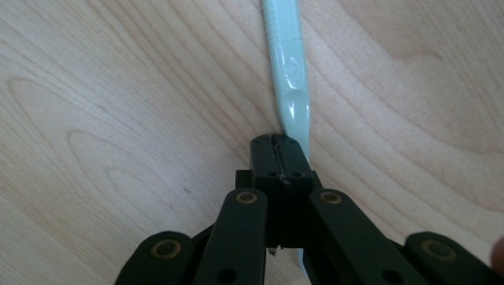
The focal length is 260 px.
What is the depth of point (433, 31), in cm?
9.5
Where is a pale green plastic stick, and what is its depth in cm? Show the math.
Pixel: (291, 71)
Edges: (274, 82), (307, 77)
Apparent size = sqrt((307 - 274)^2 + (82 - 77)^2) = 33 px
True size ≈ 1.2 cm
Distance = focal length * true size / apparent size = 260 * 1.2 / 33 = 9.5 cm
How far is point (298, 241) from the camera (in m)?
0.080
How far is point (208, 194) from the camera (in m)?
0.112
